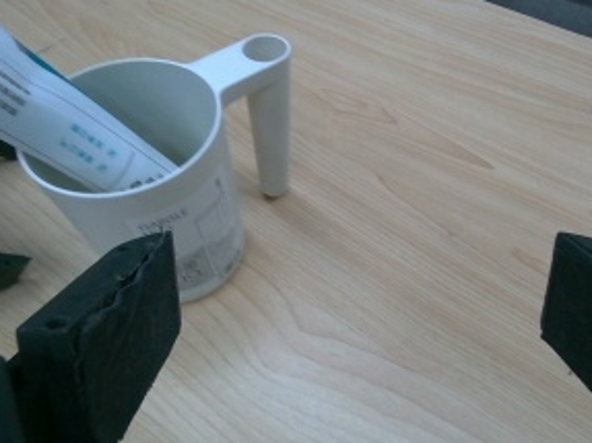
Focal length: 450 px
Find which of point column 397, row 308 and point column 97, row 23 lies farther from the camera.
point column 97, row 23
What's the distance from my viewpoint to point column 209, row 291?
23.0 cm
the depth at point column 405, row 250?
24.9 cm
Does the camera see point column 397, row 169 at a greater distance than point column 126, row 87? Reply YES or NO.
YES
How much distance separates the camera from point column 442, row 246?
24.9 cm
how far point column 126, row 87 from point column 397, row 308
16.5 cm
